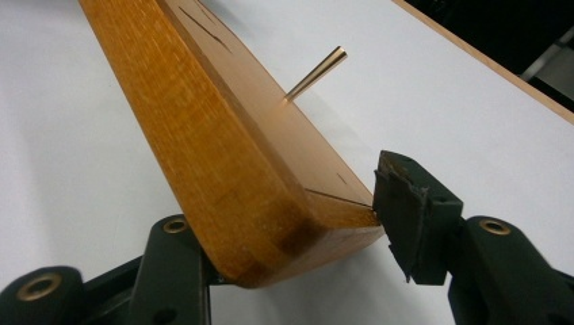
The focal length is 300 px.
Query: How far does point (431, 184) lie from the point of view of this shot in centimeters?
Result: 7.9
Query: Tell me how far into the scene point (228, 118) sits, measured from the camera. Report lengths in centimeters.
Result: 6.0
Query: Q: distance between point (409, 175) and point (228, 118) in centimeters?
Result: 5.4
